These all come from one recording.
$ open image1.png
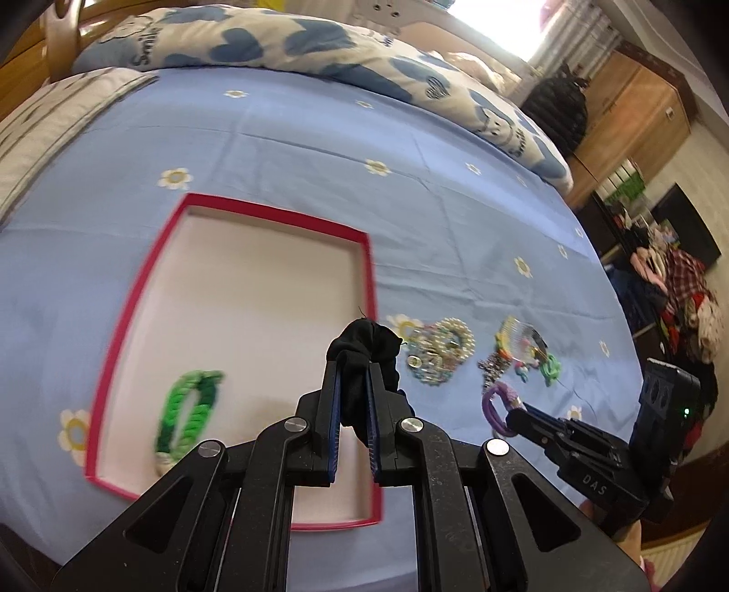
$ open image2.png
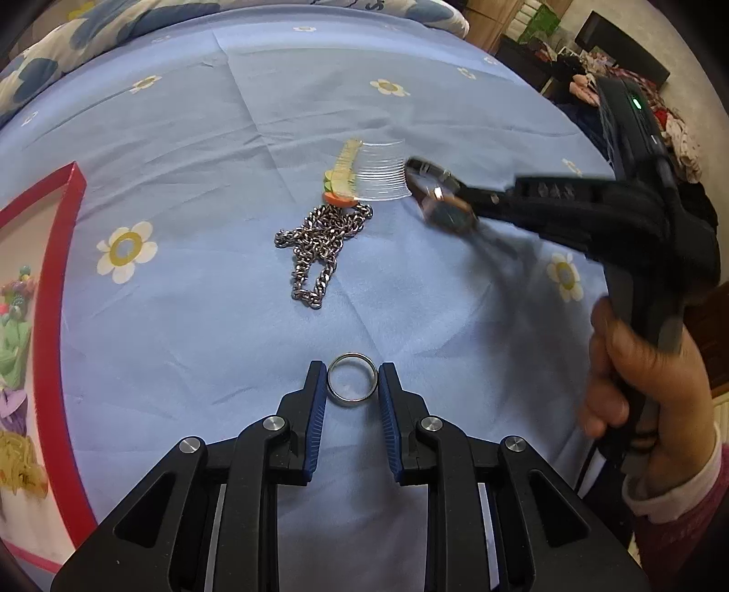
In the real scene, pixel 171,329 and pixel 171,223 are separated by 0.071 m, point to point.
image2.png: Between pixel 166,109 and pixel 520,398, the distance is 0.392 m.
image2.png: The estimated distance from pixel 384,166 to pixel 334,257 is 0.094 m.
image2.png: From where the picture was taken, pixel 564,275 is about 0.190 m away.
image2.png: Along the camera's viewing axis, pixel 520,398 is 0.139 m out.
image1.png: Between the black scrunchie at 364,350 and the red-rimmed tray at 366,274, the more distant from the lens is the red-rimmed tray.
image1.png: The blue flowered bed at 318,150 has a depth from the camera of 0.410 m.
